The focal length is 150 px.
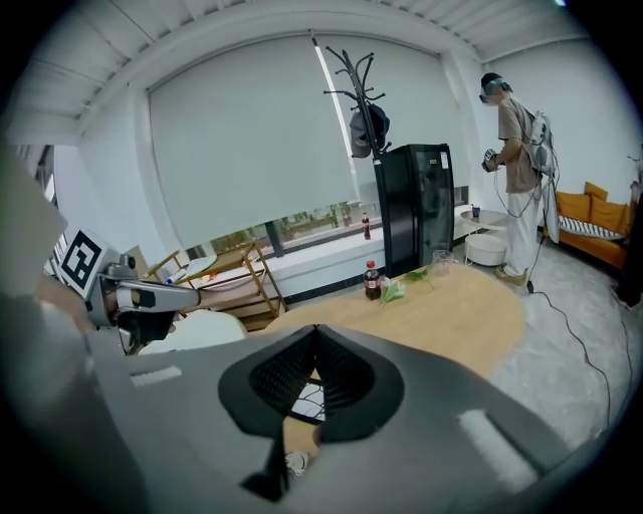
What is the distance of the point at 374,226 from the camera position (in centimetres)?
147.6

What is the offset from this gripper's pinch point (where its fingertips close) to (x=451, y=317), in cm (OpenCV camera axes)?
(43.4, 16.4, 25.8)

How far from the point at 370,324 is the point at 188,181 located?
1619 millimetres

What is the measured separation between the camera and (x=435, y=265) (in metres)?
0.57

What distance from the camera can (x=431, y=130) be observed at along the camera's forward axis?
1103 millimetres

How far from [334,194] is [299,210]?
321mm

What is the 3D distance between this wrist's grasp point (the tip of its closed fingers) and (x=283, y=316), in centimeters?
54.9

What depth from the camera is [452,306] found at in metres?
0.40

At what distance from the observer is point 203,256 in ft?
4.50

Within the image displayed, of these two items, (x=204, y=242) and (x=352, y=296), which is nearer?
(x=352, y=296)

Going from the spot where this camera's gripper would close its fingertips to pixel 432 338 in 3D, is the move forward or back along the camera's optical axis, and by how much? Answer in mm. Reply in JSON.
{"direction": "forward", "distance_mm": 227}

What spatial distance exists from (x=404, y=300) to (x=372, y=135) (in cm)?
82.7

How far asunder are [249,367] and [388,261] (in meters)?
1.03

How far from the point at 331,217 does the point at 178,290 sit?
4.452 feet

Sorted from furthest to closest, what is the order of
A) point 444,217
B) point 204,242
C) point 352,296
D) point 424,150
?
1. point 204,242
2. point 444,217
3. point 424,150
4. point 352,296

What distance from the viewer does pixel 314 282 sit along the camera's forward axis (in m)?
1.27

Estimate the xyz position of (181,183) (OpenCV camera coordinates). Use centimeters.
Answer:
(-117.8, -57.8, 99.1)

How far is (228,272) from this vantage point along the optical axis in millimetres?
1381

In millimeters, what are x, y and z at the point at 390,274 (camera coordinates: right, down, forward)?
(506, 172, 981)

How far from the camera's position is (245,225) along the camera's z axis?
1214mm

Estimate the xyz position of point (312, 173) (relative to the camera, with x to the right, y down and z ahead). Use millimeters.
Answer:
(-33, -622, 1156)

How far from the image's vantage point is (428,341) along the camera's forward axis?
33.1 centimetres

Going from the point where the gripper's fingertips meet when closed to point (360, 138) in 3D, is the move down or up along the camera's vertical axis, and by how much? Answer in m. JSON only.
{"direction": "up", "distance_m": 0.691}

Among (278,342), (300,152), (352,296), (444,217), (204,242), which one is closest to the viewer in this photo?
(278,342)

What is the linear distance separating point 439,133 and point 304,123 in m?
1.44

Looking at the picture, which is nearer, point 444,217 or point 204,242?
point 444,217
